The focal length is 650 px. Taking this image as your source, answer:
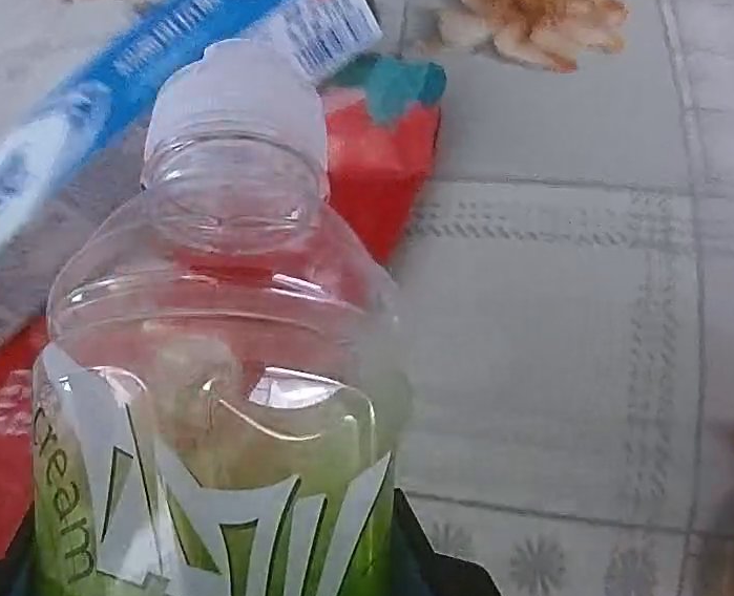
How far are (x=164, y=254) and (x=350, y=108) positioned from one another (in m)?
0.128

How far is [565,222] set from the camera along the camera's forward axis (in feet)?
0.610

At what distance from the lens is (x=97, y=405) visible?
8.4cm

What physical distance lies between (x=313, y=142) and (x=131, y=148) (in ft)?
0.286

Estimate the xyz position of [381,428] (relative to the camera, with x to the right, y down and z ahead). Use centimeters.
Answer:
(0.3, 2.0, 9.9)

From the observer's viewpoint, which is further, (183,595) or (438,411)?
(438,411)

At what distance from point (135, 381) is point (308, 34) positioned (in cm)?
14.4

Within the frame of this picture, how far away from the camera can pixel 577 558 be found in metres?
0.145

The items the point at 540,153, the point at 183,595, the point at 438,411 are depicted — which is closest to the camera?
the point at 183,595

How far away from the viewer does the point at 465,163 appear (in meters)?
0.204

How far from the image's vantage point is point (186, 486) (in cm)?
8.0

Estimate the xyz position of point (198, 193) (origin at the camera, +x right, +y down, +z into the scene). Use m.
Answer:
(-0.029, -0.019, 0.110)

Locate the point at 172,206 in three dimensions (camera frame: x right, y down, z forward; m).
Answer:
(-0.033, -0.016, 0.107)

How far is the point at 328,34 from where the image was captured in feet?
0.643

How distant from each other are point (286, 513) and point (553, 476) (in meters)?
0.095

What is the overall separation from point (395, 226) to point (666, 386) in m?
0.091

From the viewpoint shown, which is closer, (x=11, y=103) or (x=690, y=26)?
(x=690, y=26)

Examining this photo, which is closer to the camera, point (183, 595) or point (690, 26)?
point (183, 595)

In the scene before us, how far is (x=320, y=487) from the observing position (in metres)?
0.088

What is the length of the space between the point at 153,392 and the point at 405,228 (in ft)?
0.414

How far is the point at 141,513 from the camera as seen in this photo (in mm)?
79

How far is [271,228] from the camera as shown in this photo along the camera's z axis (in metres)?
0.108

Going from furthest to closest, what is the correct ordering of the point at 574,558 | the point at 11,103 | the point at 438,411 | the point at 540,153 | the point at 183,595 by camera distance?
the point at 11,103 → the point at 540,153 → the point at 438,411 → the point at 574,558 → the point at 183,595
